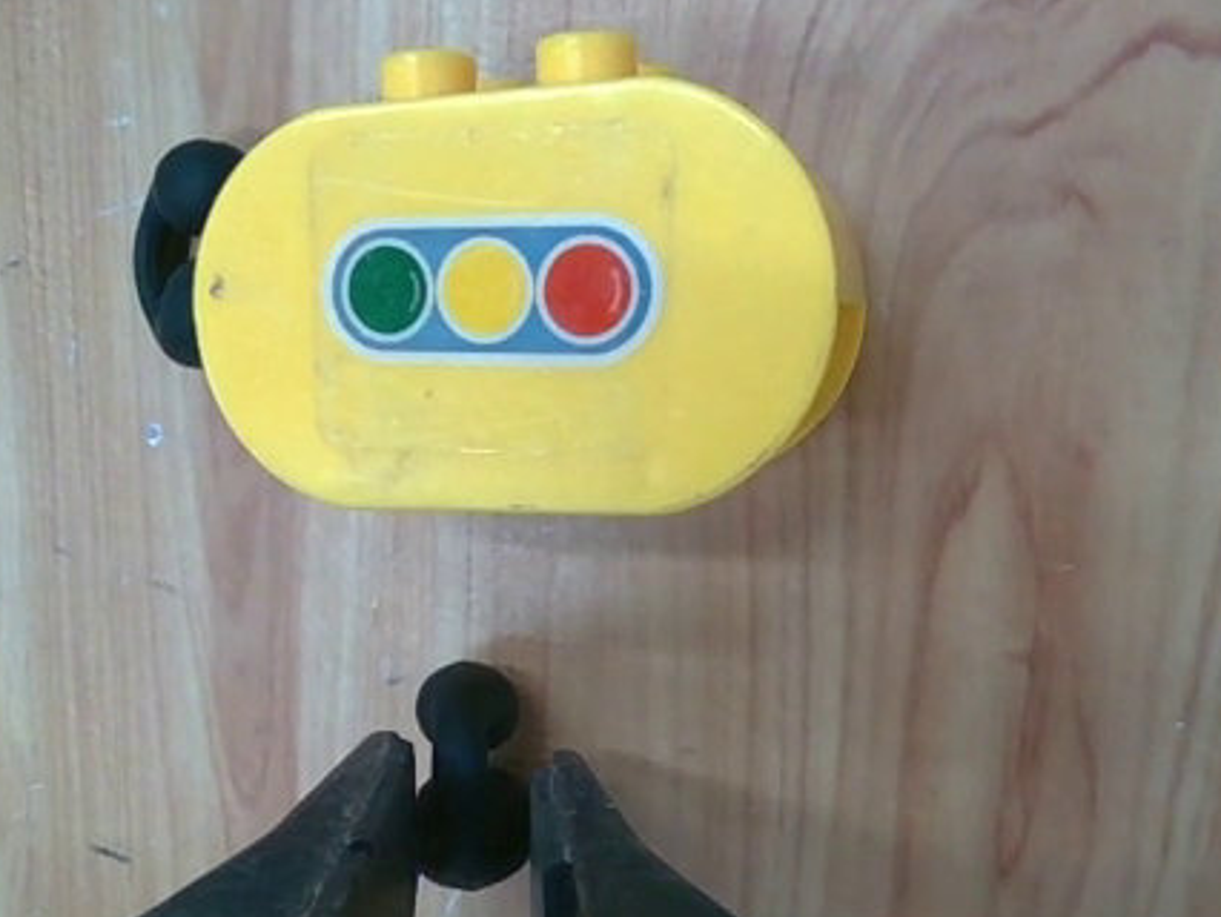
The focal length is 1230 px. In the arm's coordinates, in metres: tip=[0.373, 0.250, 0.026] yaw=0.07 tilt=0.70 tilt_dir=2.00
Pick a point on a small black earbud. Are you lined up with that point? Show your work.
Small black earbud: at (471, 803)
Where the gripper would land, going straight down: (468, 772)
Offset right in the image ~ 0.001 m
Offset up in the image ~ -0.003 m
Image right, in the arm's axes = (cos(yaw), sin(yaw)) = (cos(0.07), sin(0.07)) = (0.998, 0.070)
Image up, in the arm's axes = (-sin(yaw), cos(yaw)) = (-0.070, 0.998)
Move = offset right * image right + offset up * image up = 0.001 * (0.998, 0.070) + (-0.003) * (-0.070, 0.998) = (0.001, -0.003) m
Goal = tip + move = (0.373, 0.250) + (0.001, -0.003) = (0.374, 0.247) m
Length of the move = sqrt(0.001**2 + (-0.003)**2) = 0.003 m
Lined up (within 0.02 m)? 0.003 < 0.02, so yes
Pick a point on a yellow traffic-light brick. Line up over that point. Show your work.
Yellow traffic-light brick: at (537, 302)
Where the gripper would land, going straight down: (468, 772)
Offset right in the image ~ 0.016 m
Offset up in the image ~ 0.054 m
Image right, in the arm's axes = (cos(yaw), sin(yaw)) = (cos(0.07), sin(0.07)) = (0.998, 0.070)
Image up, in the arm's axes = (-sin(yaw), cos(yaw)) = (-0.070, 0.998)
Move = offset right * image right + offset up * image up = 0.016 * (0.998, 0.070) + 0.054 * (-0.070, 0.998) = (0.012, 0.055) m
Goal = tip + move = (0.373, 0.250) + (0.012, 0.055) = (0.385, 0.305) m
Length of the move = sqrt(0.012**2 + 0.055**2) = 0.056 m
Lined up to begin with (within 0.02 m)? 0.056 >= 0.02, so no
